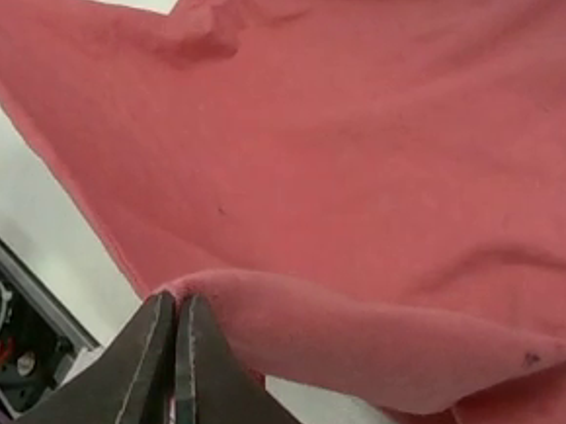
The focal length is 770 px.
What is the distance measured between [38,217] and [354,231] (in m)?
0.347

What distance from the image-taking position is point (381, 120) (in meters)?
0.469

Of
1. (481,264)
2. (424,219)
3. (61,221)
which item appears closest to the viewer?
(481,264)

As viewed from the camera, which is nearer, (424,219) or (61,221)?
(424,219)

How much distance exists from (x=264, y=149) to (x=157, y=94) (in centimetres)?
9.0

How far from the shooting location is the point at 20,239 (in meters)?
0.681

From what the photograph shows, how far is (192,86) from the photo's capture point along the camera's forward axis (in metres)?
0.554

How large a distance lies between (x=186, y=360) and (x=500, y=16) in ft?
1.271

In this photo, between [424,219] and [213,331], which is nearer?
[213,331]

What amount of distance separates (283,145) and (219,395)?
1.374ft

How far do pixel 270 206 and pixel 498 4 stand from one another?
178 mm

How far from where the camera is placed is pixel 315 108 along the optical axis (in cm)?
50.8

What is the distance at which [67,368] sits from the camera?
0.569 metres

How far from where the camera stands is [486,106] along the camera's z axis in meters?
0.428

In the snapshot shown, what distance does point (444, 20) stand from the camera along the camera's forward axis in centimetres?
47.0

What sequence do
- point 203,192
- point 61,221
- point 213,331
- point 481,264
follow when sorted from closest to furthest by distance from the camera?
point 213,331
point 481,264
point 203,192
point 61,221

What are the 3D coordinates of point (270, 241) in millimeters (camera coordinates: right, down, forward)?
(-9, 18, 474)

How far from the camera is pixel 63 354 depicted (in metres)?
0.575

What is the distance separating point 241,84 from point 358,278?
18.7 cm

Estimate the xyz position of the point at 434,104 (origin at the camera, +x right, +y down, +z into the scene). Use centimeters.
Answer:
(8.6, -6.2, 45.0)

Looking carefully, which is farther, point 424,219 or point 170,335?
point 424,219

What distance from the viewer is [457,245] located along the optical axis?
40.6 cm

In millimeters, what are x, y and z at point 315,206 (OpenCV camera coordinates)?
(19, -3, 474)
